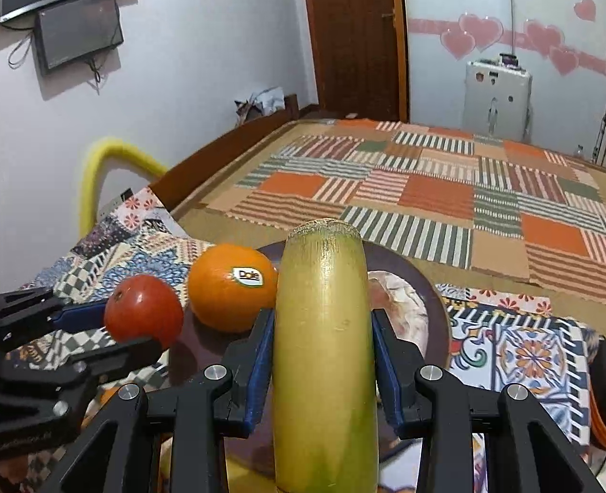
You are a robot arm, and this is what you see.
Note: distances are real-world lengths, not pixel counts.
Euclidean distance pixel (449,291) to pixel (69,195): 1356 mm
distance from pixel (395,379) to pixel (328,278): 44 mm
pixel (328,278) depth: 105 mm
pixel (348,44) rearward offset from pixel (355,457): 2027 mm
